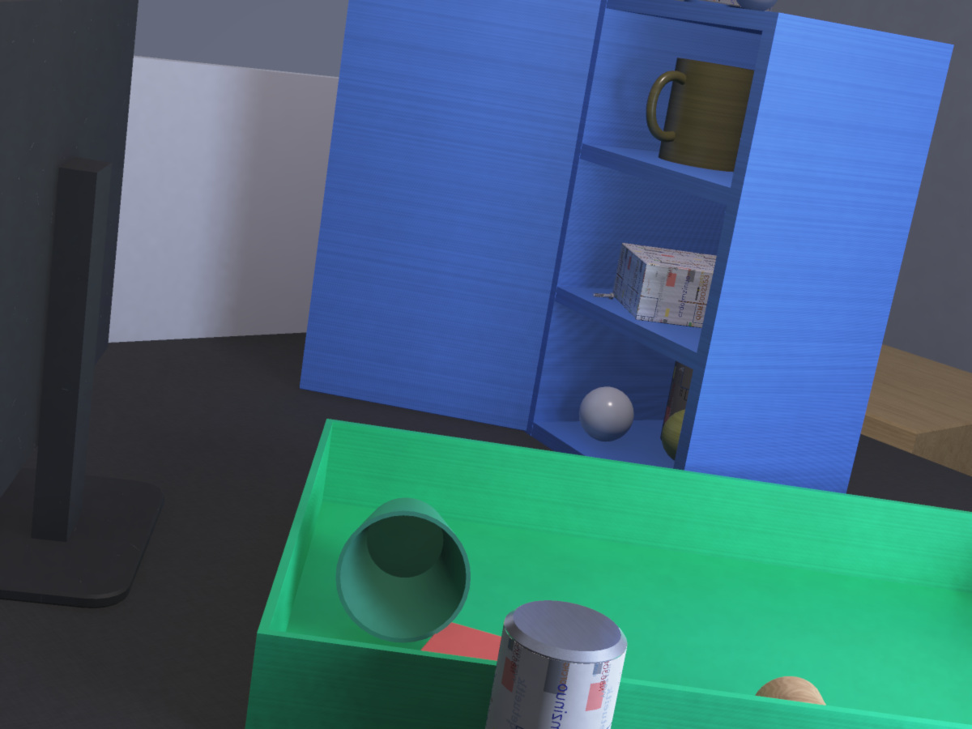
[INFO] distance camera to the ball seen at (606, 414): 53.8 inches.
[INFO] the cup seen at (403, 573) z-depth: 39.0 inches.
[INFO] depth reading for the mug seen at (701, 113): 50.4 inches.
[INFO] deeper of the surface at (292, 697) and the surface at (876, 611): The surface at (876, 611).
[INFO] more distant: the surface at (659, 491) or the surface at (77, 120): The surface at (659, 491).
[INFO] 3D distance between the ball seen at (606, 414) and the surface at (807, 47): 16.6 inches.
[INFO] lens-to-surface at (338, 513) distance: 44.4 inches.
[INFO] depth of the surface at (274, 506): 44.4 inches.
